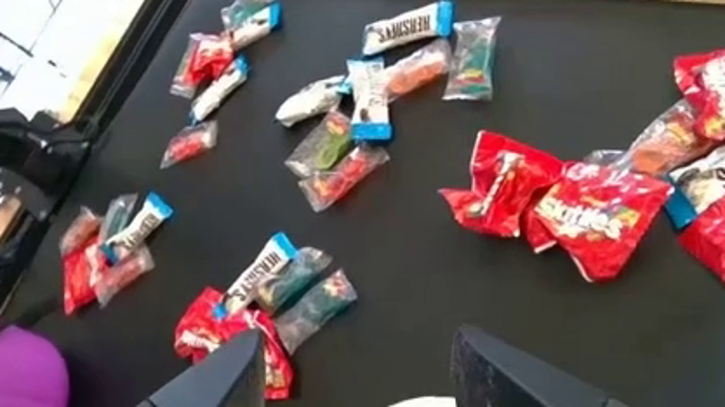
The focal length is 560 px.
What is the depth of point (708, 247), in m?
0.31
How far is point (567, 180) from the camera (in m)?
0.36
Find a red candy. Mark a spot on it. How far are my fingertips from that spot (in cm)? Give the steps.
Where the fingertips would meet: at (367, 349), depth: about 10.9 cm
Red candy: at (598, 209), depth: about 33.6 cm
Forward = object depth - fingertip depth = 33.6 - 10.9 = 22.7 cm
Right of the fingertips: about 16.1 cm
Down from the fingertips: about -4.5 cm
Straight-line distance = sqrt(forward^2 + right^2 + down^2) = sqrt(22.7^2 + 16.1^2 + (-4.5)^2) = 28.2 cm
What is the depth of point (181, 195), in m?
0.61
